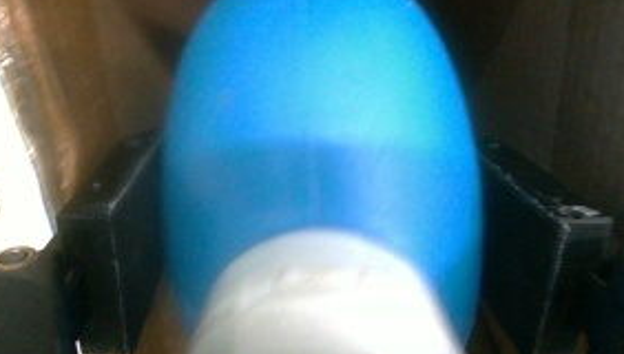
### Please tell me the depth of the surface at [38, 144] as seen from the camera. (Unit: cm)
7.4 centimetres

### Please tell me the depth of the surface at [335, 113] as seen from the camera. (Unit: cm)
7.2 centimetres

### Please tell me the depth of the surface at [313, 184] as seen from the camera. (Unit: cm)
7.1 centimetres

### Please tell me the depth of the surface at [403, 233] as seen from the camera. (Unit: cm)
7.2 centimetres

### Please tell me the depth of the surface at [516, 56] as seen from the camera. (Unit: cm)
10.1 centimetres

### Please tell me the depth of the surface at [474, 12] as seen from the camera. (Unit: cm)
14.5 centimetres

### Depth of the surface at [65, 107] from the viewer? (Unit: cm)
7.7 centimetres

